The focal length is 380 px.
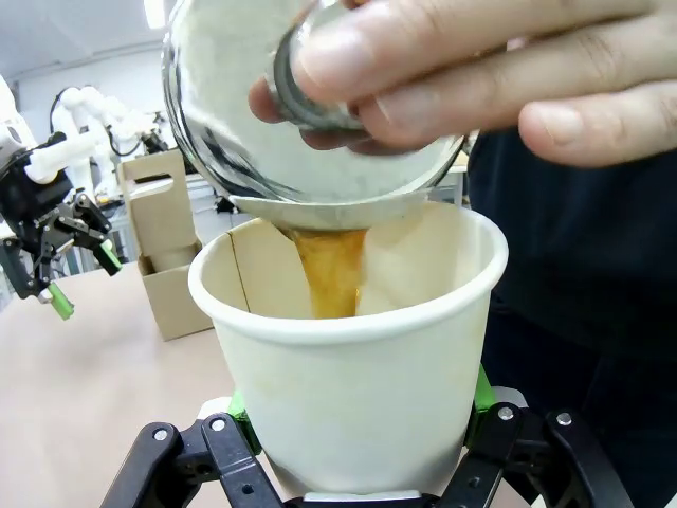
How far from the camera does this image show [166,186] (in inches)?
19.09

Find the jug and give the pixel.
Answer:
(307, 118)

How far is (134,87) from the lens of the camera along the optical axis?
4.933m

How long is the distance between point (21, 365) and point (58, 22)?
404.9 centimetres

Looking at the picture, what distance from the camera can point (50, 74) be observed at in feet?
13.839

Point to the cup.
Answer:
(360, 349)

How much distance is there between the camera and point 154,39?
453.2 centimetres

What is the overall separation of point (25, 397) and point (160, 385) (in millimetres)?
186

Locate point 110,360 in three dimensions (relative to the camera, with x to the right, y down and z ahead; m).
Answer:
(-0.283, 0.120, 0.409)

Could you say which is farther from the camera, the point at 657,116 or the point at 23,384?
the point at 23,384

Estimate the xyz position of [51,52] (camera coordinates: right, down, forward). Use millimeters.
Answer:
(-3708, -2715, 3404)

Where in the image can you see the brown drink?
[331,269]

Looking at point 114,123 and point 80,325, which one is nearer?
point 80,325

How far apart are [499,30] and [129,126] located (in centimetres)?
225.2

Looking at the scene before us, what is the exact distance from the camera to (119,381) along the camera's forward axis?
0.372 m

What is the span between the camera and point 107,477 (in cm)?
24.6

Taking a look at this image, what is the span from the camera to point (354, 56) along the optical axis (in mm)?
69

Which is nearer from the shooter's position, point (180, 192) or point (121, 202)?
point (180, 192)

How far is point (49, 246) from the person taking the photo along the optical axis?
0.321 metres

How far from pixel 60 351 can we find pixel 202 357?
0.224m
